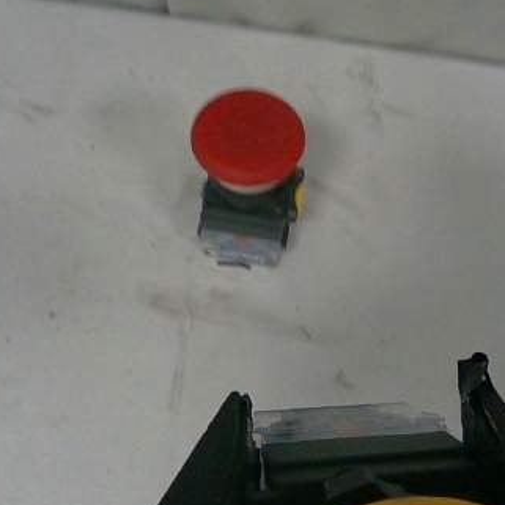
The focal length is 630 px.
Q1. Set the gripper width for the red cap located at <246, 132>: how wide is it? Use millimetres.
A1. Approximately 37 mm.

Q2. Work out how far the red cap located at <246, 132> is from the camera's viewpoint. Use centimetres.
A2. Approximately 21.1 cm.

